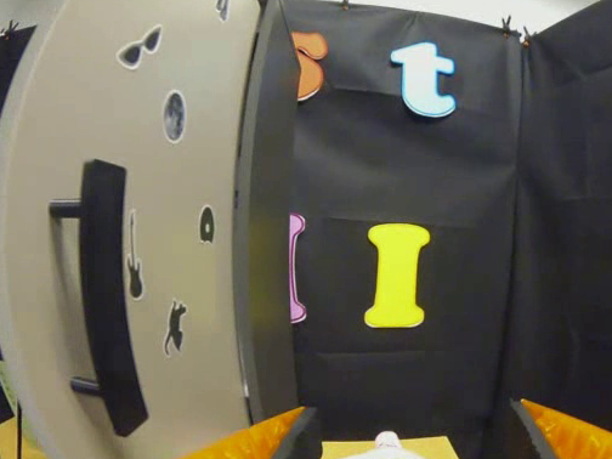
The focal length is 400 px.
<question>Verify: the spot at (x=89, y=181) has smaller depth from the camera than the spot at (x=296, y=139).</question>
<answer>yes</answer>
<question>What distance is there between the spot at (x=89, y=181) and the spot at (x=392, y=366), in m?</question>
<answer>~0.930 m</answer>
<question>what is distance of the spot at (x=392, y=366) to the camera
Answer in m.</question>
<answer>~0.915 m</answer>
